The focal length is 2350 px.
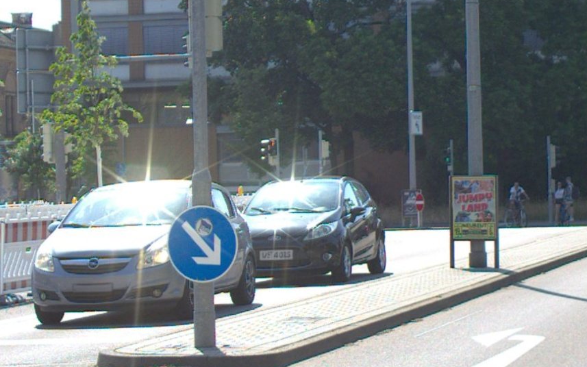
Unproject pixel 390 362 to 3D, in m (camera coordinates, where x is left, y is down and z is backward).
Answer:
(-0.77, 1.41, -18.61)

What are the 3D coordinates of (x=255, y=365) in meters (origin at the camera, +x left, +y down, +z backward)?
(0.29, 1.38, -17.82)

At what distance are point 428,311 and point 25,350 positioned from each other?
4.41 meters

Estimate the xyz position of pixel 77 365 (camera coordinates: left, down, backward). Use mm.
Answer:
(1766, 1476, -19119)

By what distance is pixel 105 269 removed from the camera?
2381cm

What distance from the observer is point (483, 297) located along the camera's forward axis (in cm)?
2645

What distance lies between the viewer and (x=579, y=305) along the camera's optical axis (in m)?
26.0

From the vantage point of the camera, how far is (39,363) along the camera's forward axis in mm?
19375

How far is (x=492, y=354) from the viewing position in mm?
19332

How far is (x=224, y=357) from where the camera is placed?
1797 centimetres

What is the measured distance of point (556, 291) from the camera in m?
28.6

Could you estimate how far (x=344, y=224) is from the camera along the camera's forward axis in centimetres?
3142

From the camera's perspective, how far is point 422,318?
22850 millimetres
